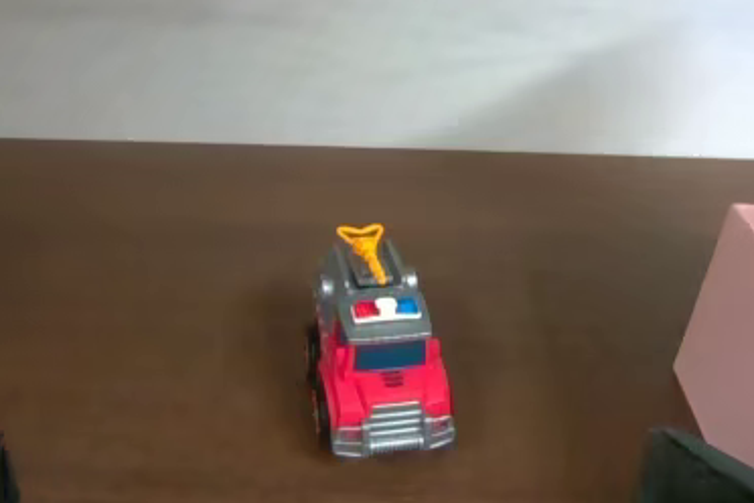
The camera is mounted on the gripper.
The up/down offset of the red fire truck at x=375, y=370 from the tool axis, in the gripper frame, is 11 cm down.
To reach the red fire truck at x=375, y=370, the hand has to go right.
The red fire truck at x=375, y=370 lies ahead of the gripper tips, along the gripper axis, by 17 cm.
